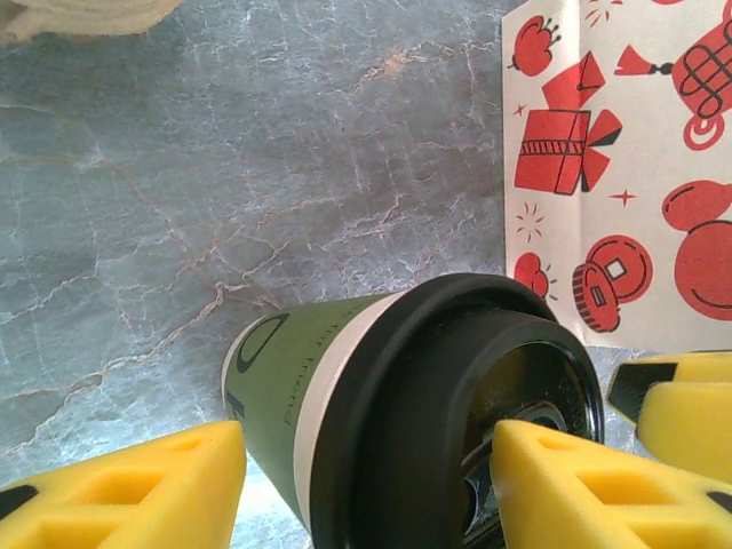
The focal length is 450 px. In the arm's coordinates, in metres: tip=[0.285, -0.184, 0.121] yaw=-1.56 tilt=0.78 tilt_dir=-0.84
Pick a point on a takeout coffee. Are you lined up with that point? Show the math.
Takeout coffee: pixel (370, 400)
Spot straight below the gripper: (366, 442)
Gap right in the image ≈ 0.000 m
Gap up in the image ≈ 0.009 m
Image right, in the arm's axes = (cos(yaw), sin(yaw)) = (cos(-1.56), sin(-1.56)) = (0.011, -1.000)
Image up, in the arm's axes = (-sin(yaw), cos(yaw)) = (1.000, 0.011)
Move = gap right · image right + gap up · image up = 0.000 · (0.011, -1.000) + 0.009 · (1.000, 0.011) = (0.009, 0.000) m
Goal = tip + move = (0.285, -0.184) + (0.009, 0.000) = (0.294, -0.184) m
Length of the move = √(0.009² + 0.000²) = 0.009 m
Lined up (within 0.02 m)? 0.009 < 0.02, so yes
